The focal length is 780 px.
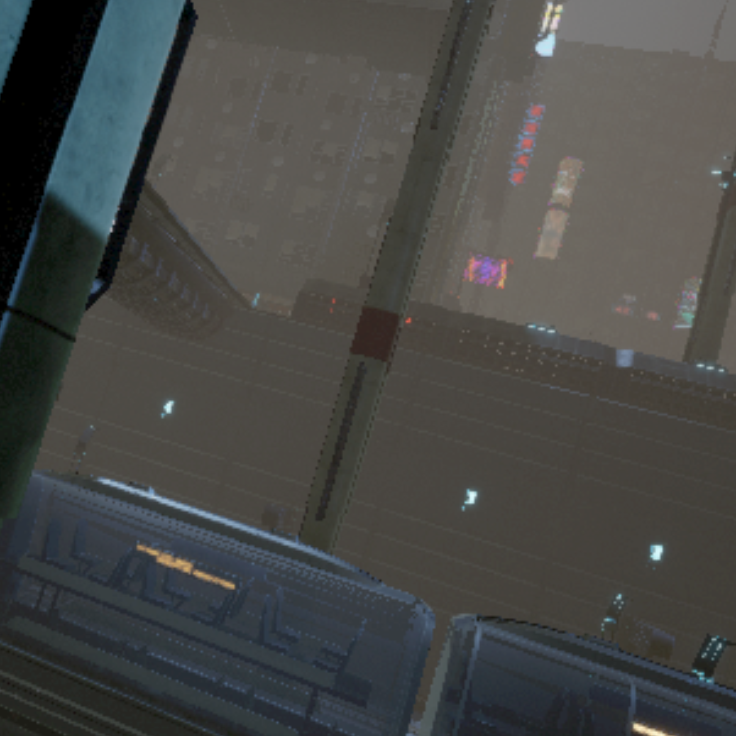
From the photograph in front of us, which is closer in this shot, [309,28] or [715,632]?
[715,632]

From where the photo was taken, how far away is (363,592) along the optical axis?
2919 centimetres

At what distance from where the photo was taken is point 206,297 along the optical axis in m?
27.9

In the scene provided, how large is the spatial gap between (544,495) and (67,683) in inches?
817

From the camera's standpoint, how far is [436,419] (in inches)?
1187

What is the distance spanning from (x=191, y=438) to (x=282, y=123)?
68.0ft

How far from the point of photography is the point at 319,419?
30.4 meters

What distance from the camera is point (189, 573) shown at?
12.4 metres

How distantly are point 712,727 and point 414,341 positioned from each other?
754 inches

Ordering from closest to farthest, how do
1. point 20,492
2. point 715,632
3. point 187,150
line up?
point 20,492 < point 715,632 < point 187,150

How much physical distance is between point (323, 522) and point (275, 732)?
215 inches

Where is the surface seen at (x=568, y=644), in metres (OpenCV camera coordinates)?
(2.89, 4.22, 12.80)

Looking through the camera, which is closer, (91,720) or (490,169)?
(91,720)

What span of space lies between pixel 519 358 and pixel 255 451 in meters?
10.6

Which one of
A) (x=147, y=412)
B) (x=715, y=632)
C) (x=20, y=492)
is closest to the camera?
(x=20, y=492)

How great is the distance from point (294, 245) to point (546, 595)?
2316cm

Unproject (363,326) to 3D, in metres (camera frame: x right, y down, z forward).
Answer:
(-0.25, -0.92, 17.54)

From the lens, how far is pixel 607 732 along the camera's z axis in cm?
2742

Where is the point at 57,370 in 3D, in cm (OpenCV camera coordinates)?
(-148, 1, 350)

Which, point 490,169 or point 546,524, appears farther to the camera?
point 490,169

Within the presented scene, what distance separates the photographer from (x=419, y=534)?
29.5 m

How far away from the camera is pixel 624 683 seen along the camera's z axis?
27.3 m

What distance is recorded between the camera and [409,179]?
18.0m
